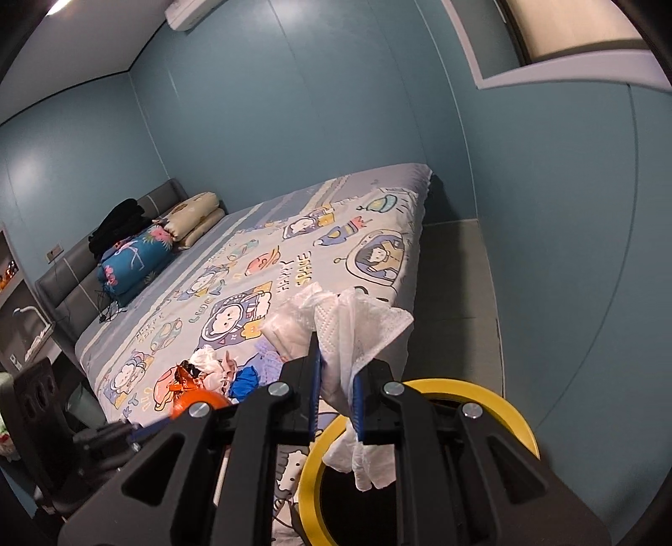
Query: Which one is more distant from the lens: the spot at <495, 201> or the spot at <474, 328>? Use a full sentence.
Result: Of the spot at <495, 201> and the spot at <474, 328>, the more remote from the camera is the spot at <474, 328>.
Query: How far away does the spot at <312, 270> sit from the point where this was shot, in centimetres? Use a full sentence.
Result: The spot at <312, 270> appears at a camera distance of 76.5 centimeters.
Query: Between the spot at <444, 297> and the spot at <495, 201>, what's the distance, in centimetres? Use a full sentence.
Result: Taking depth into account, the spot at <444, 297> and the spot at <495, 201> are 50.8 centimeters apart.
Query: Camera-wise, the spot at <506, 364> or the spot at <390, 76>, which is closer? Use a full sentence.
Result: Comparing how far the spot at <506, 364> and the spot at <390, 76> are from the camera, the nearer is the spot at <506, 364>.
